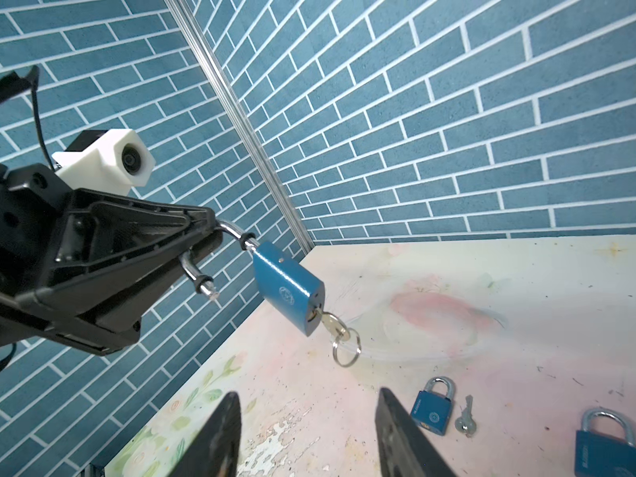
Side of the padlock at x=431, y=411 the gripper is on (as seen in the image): left
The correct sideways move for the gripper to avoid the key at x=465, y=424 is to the left.
